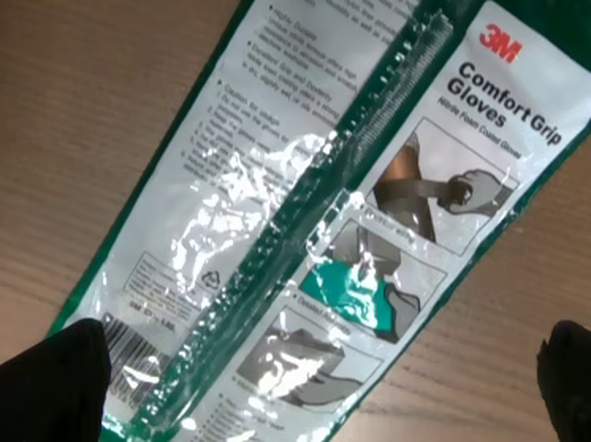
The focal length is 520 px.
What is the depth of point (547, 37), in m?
0.182
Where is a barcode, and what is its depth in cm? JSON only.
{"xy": [138, 361], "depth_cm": 22.4}
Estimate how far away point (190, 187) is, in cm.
20.3
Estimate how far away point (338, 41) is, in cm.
18.3
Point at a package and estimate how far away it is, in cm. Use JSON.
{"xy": [463, 10], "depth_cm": 17.9}
